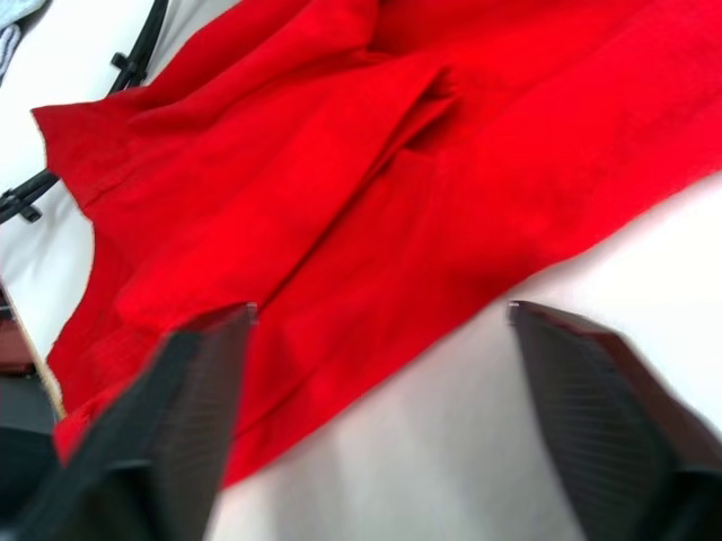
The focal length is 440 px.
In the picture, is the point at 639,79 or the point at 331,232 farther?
the point at 331,232

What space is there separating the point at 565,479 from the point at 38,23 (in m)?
0.518

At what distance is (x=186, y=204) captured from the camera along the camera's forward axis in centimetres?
16.3

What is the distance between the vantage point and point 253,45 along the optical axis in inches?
6.70

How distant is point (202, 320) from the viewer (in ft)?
0.274

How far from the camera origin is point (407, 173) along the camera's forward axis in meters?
0.124

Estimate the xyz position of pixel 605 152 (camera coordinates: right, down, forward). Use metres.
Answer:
(0.054, -0.025, 0.097)

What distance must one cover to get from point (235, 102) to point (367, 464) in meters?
0.136

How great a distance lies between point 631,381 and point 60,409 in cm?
18.7

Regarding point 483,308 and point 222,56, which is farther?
point 222,56

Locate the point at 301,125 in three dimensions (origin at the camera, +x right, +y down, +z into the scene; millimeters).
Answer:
(-18, -43, 136)

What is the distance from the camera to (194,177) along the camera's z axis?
0.544 ft

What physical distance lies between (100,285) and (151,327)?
7.1cm

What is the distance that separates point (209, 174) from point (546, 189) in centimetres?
11.7

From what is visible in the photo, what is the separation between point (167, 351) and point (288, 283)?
66 mm

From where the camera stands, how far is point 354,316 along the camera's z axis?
0.122m

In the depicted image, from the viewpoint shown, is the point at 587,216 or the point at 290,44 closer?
the point at 587,216

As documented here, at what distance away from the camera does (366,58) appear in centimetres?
14.2

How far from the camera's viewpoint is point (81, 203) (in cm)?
19.4

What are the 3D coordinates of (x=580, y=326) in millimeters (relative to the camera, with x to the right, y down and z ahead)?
(41, 11, 81)

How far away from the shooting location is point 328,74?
0.145 metres

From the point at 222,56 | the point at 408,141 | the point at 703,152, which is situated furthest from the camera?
the point at 222,56

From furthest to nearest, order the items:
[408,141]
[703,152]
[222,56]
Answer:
[222,56] → [408,141] → [703,152]
